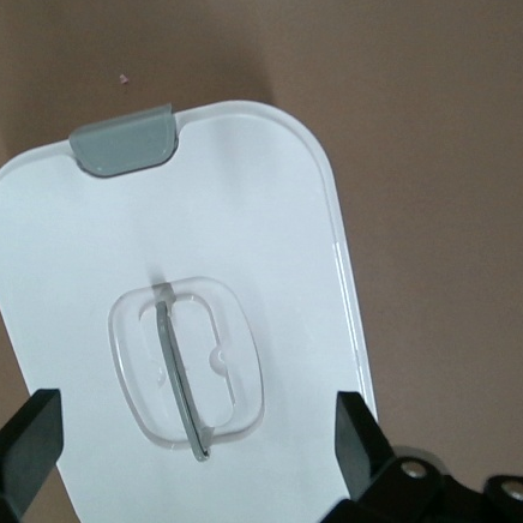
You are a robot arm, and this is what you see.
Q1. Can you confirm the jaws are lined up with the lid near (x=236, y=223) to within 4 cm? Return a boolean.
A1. false

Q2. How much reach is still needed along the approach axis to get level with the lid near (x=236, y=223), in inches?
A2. 5.1 in

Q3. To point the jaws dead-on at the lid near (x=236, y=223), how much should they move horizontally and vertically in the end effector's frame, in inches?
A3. 0.6 in right / 2.4 in up

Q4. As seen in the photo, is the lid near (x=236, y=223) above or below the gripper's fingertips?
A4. above

